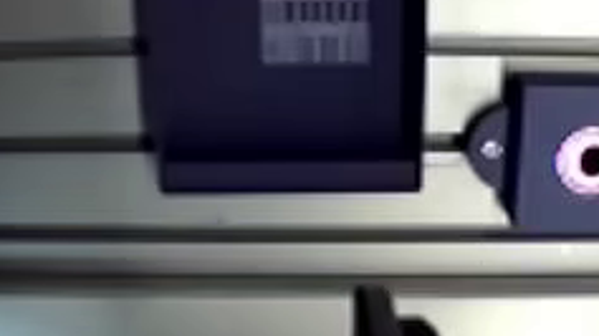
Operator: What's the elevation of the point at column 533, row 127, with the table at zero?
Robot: Approximately 0.02 m
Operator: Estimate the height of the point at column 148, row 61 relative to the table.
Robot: Approximately 0.02 m
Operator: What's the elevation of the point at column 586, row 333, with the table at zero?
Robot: Approximately 0.00 m
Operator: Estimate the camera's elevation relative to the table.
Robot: Approximately 0.46 m
